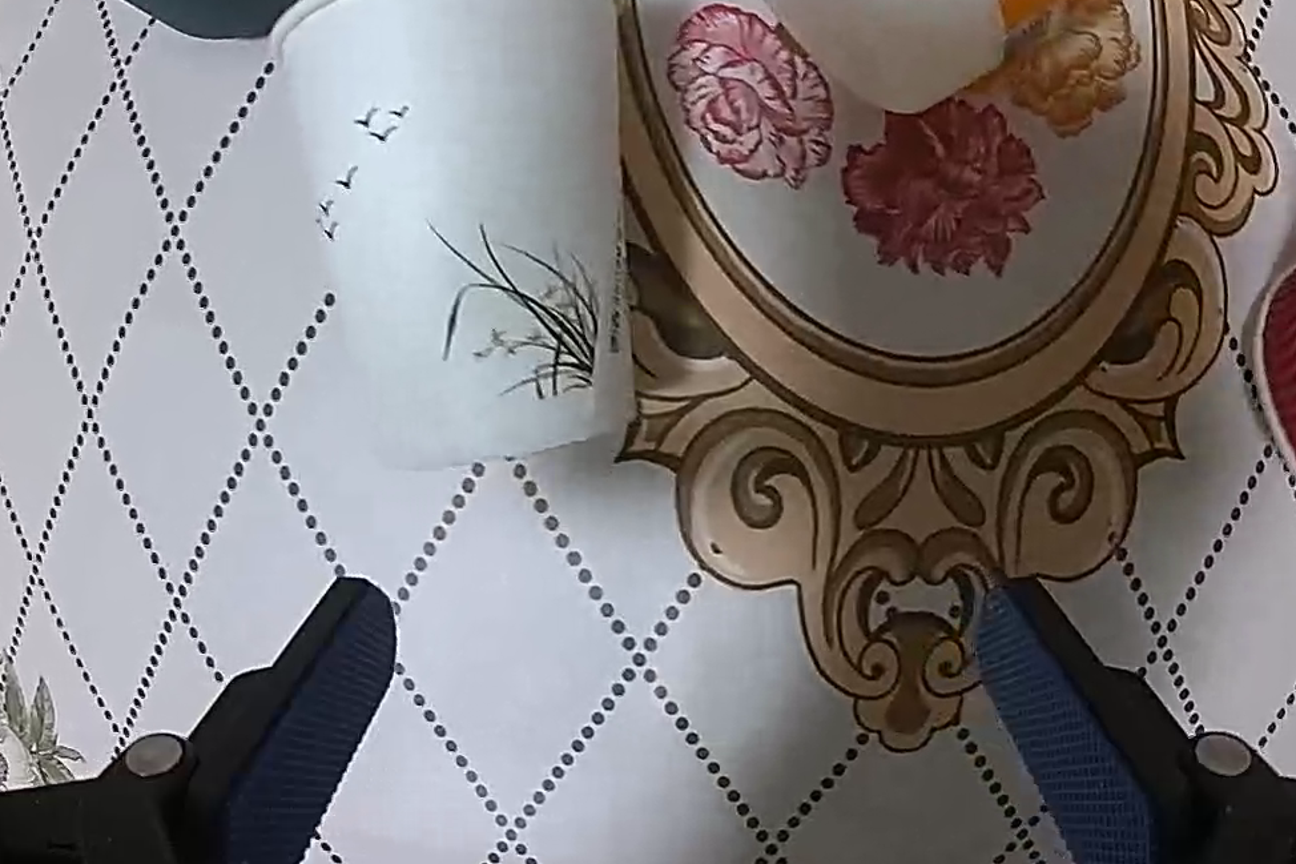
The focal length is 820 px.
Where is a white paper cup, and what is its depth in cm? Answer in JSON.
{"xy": [451, 87], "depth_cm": 12.9}
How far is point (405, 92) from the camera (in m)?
0.13
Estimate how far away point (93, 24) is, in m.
0.20
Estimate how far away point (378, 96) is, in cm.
12.8
